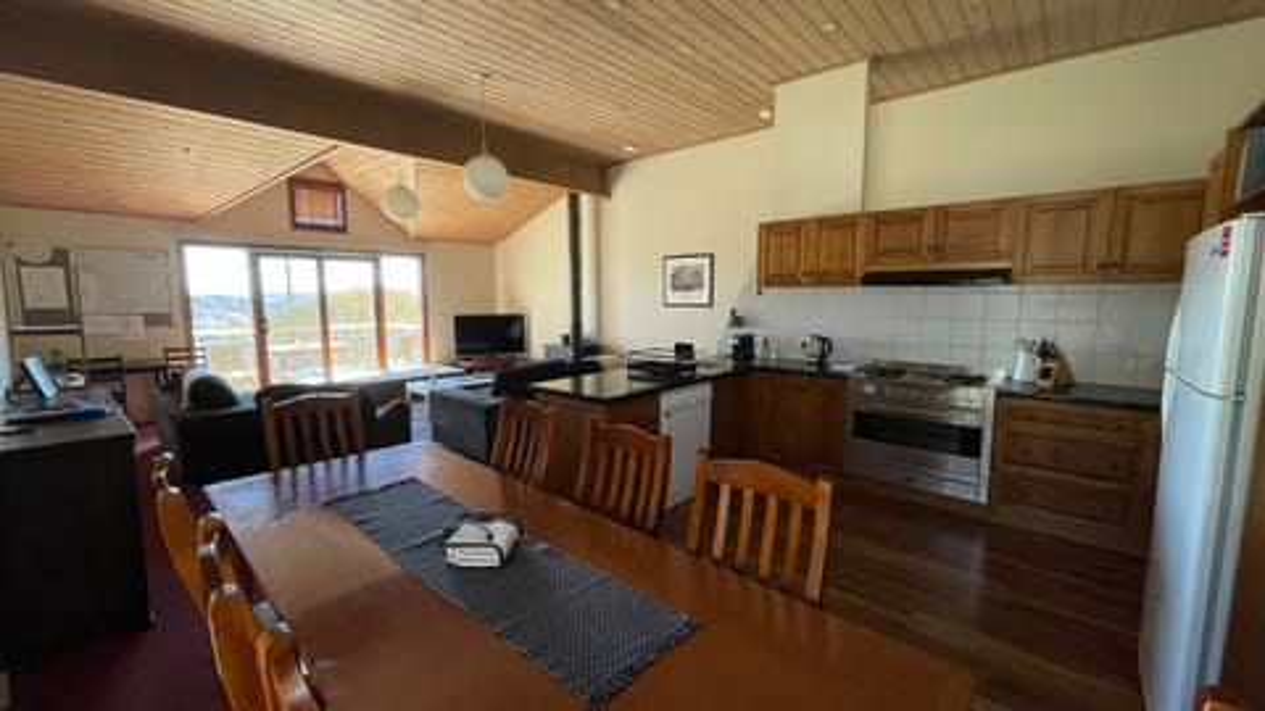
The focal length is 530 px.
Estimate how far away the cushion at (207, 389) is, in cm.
374.4
